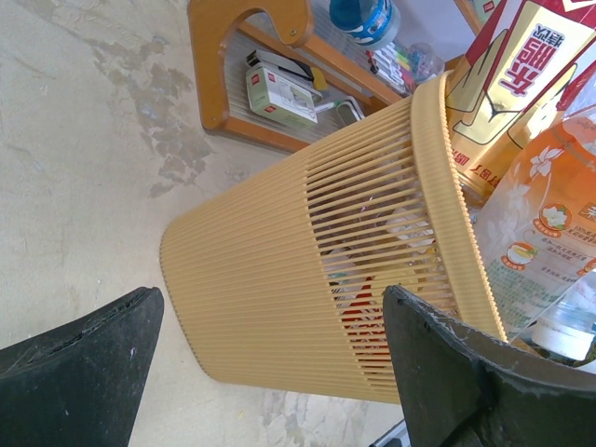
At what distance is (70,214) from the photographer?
343 mm

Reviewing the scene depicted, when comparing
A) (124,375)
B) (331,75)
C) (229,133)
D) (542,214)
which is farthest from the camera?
(331,75)

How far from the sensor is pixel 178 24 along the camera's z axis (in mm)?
502

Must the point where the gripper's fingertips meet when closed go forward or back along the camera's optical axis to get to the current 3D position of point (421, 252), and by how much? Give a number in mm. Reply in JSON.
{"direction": "forward", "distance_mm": 88}

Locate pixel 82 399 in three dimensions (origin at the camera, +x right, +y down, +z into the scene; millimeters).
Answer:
(-49, 40, 89)

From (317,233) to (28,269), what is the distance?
0.748 ft

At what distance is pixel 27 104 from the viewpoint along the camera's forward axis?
336 millimetres

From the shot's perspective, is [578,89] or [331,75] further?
[331,75]

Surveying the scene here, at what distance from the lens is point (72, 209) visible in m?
0.345

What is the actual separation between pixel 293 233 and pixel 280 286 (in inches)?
1.78

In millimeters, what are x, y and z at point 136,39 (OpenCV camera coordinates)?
(-181, -206, 445)

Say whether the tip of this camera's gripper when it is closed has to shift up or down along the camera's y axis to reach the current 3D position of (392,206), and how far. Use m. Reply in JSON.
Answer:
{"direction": "up", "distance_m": 0.036}

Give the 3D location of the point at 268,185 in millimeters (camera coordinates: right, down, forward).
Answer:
(-24, -30, 319)

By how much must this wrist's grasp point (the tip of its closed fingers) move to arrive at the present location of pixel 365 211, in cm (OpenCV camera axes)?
(5.2, -3.3, 10.6)

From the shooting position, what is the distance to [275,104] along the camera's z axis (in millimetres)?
533

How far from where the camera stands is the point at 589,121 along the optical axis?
177mm

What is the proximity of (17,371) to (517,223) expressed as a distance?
0.662 feet

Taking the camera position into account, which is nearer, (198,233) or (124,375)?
(124,375)

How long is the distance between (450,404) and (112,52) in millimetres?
456

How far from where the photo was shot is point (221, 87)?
1.584 ft

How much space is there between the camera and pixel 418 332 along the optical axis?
0.109 m

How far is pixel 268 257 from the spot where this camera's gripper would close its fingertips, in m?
0.163

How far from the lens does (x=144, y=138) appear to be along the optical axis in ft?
1.388

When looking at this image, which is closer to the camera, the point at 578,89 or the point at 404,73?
the point at 578,89

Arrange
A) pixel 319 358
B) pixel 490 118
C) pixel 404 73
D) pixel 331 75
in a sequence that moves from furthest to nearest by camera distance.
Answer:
pixel 331 75, pixel 404 73, pixel 319 358, pixel 490 118

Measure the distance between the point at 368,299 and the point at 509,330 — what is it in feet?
0.275

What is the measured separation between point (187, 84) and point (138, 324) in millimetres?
430
